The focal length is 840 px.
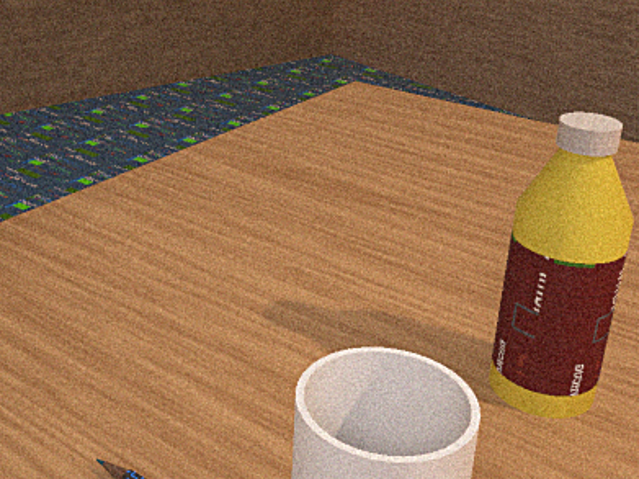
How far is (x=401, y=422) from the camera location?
0.361m

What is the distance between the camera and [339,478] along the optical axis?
300 mm

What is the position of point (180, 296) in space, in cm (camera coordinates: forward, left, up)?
(58.0, 9.7, -4.0)

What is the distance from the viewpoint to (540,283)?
0.457m

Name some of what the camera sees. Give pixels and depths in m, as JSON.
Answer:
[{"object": "bottle", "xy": [563, 273], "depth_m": 0.449}]

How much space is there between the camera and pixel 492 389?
508mm

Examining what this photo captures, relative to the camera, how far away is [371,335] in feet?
1.808

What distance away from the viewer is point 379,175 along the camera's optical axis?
793 millimetres

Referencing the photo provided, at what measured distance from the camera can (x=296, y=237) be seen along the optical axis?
2.196 feet

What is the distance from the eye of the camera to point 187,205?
714mm

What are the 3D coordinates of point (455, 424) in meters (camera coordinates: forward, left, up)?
(0.339, -0.052, -0.072)
